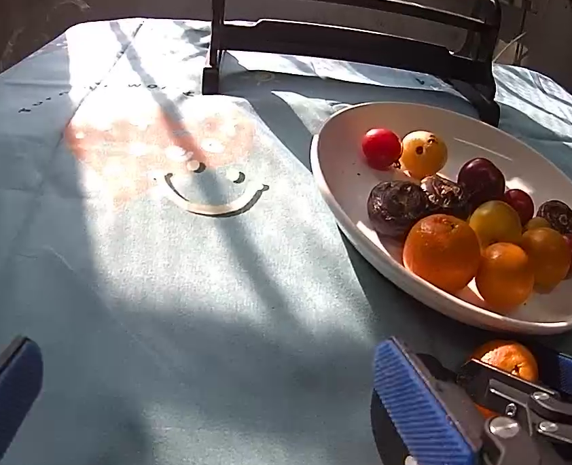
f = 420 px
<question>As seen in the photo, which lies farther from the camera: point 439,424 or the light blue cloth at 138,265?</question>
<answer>light blue cloth at 138,265</answer>
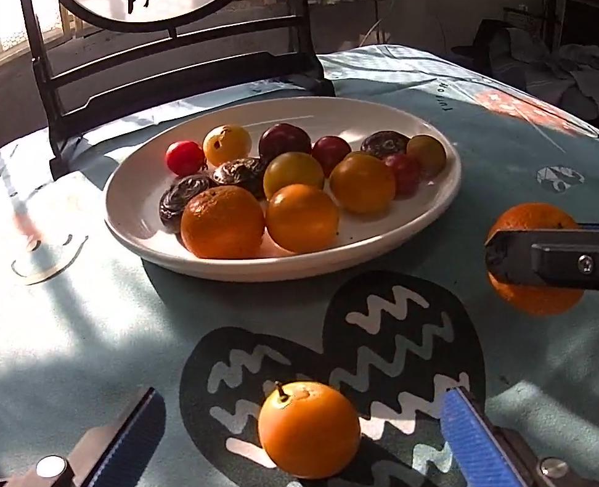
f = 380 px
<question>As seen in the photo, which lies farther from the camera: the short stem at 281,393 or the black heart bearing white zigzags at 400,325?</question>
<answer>black heart bearing white zigzags</answer>
